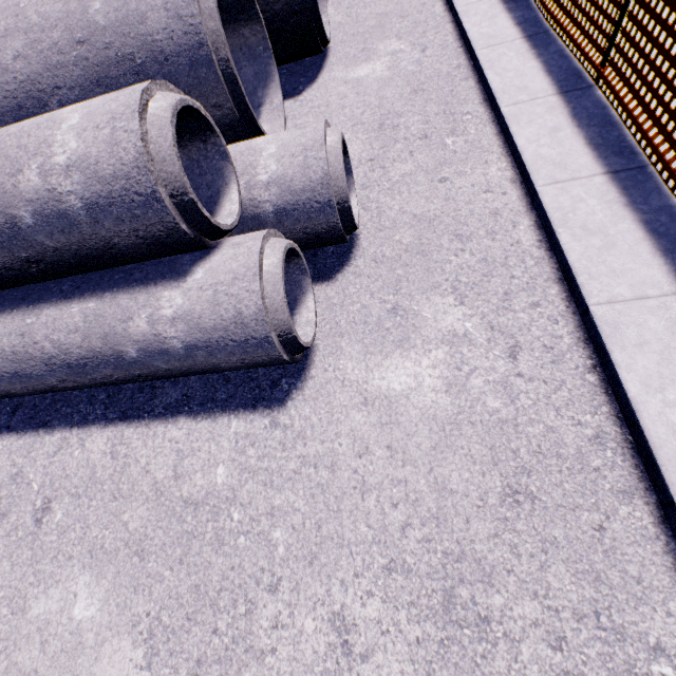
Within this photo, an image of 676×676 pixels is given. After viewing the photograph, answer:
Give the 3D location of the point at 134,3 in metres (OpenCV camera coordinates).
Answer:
(-1.74, -2.86, 2.89)

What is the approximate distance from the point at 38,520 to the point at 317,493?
2.41 metres

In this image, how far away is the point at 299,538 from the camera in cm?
228

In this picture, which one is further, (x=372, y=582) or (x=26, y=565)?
(x=26, y=565)

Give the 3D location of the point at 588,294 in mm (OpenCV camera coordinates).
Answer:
(1806, -316, 2434)

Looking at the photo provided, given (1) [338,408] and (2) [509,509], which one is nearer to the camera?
(2) [509,509]

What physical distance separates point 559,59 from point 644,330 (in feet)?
11.1

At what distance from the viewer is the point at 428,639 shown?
189cm

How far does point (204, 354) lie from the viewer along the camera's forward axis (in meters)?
2.43

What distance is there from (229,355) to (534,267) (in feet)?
8.31

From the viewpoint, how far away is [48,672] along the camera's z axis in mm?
2266

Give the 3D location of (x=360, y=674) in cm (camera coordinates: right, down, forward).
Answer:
(13, 189, 189)

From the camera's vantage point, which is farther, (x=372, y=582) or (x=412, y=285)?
(x=412, y=285)

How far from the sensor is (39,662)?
2305mm

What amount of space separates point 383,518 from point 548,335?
1769mm

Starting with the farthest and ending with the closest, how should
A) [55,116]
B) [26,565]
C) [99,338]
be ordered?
[26,565] > [99,338] > [55,116]

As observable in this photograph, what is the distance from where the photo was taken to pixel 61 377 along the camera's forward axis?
2725 mm

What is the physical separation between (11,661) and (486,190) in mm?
5320

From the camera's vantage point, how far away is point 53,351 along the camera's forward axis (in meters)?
2.56

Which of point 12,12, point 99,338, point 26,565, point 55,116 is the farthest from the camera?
point 12,12

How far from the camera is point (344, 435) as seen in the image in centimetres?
253

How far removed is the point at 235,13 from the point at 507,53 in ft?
10.8

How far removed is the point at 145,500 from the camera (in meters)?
2.66
